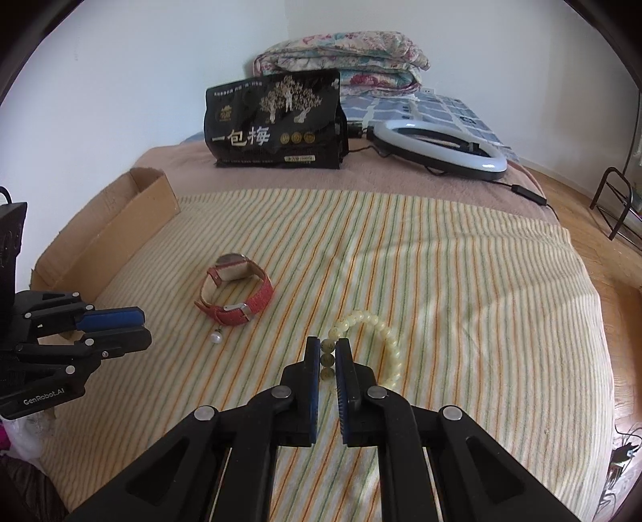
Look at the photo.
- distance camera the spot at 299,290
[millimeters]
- I'd estimate 195 millimeters.
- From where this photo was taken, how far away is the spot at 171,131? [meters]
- 0.599 meters or so.
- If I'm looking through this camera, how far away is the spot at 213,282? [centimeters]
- Close to 19.8 centimeters.
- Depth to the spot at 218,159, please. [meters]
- Estimated at 0.373 meters.
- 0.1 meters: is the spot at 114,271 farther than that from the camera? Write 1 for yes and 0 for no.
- 1
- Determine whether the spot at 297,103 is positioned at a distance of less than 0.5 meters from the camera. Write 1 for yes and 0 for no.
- 1
